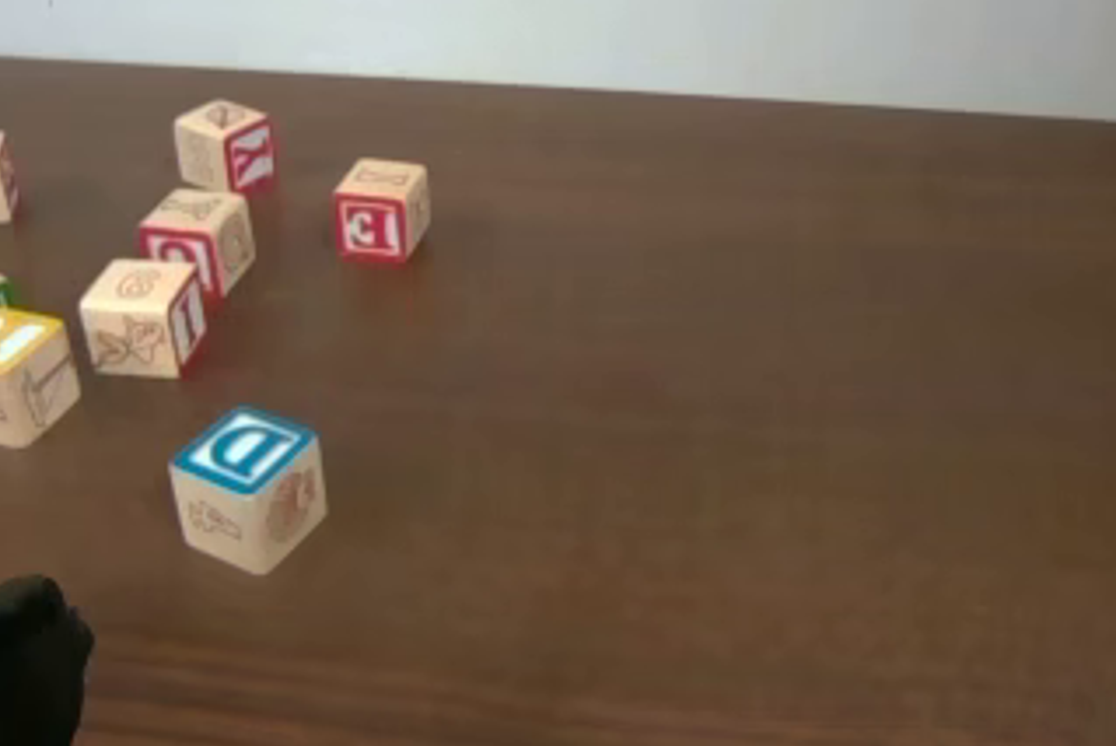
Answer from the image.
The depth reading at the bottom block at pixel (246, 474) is 31 centimetres.
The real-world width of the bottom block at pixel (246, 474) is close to 5 centimetres.
